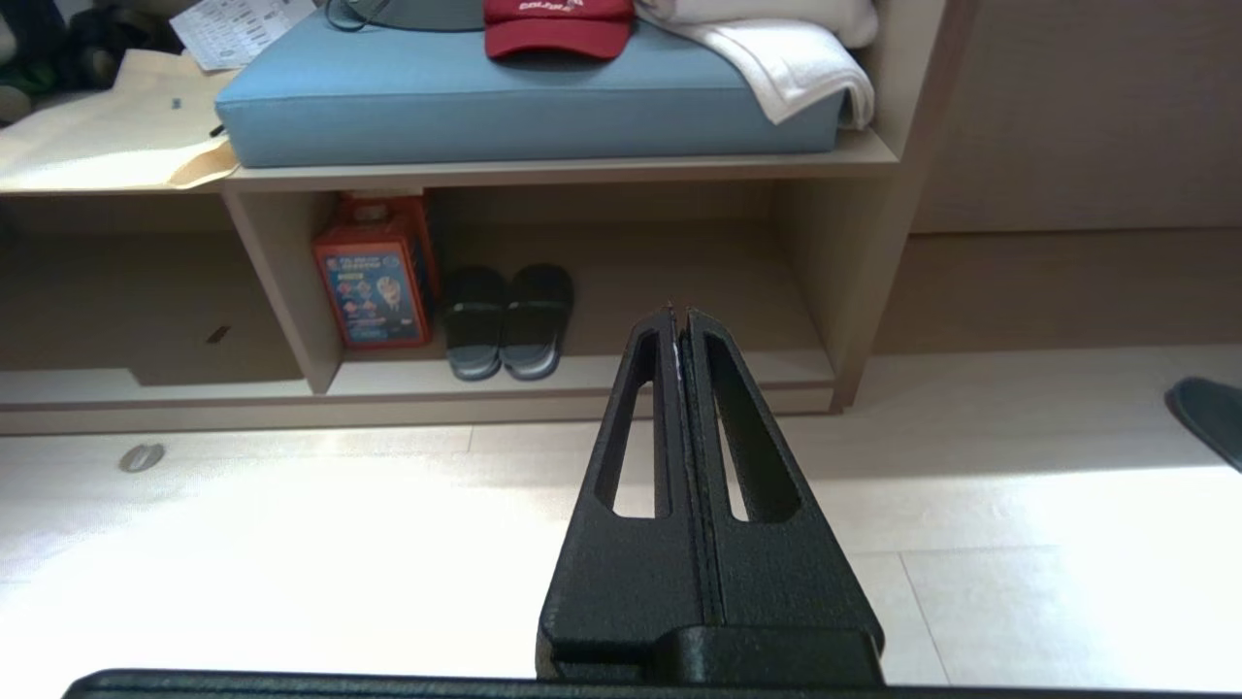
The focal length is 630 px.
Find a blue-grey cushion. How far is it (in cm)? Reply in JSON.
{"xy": [376, 95], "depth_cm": 69.7}
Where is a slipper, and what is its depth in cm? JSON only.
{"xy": [540, 289], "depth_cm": 109.2}
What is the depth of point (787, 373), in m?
0.982
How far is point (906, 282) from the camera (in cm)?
126.5
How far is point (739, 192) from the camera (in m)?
1.271
